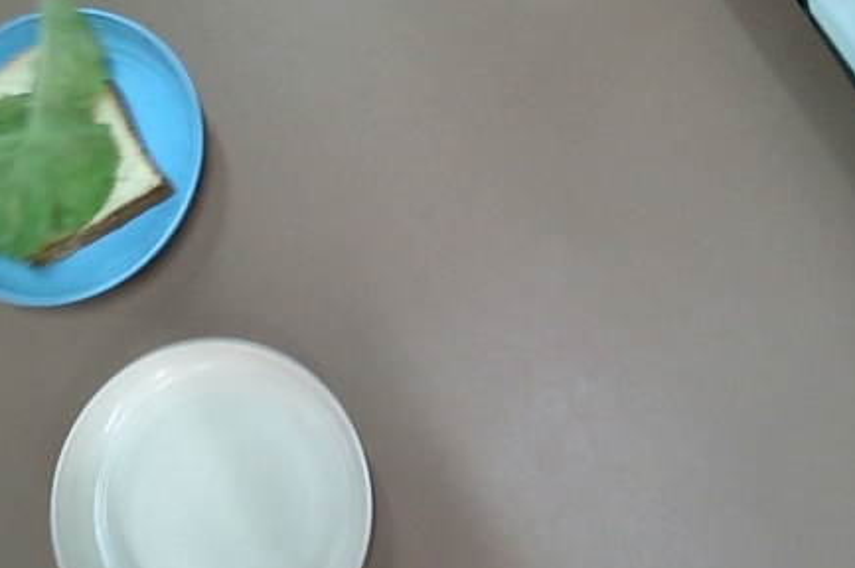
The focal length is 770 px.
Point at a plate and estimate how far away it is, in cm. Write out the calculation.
Pixel: (214, 501)
Opposite edges: (52, 509), (372, 509)
Size in the image = 372 - 52 = 320 px
Physical size ≈ 19.7 cm
Distance from the camera = focal length * physical size / size in the image = 770 * 19.7 / 320 = 47.4 cm
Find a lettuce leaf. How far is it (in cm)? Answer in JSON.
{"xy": [24, 170], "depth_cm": 47.5}
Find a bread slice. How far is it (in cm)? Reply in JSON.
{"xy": [143, 186], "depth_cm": 48.6}
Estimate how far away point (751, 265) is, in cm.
45.5
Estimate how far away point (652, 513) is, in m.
0.446
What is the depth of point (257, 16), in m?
0.509
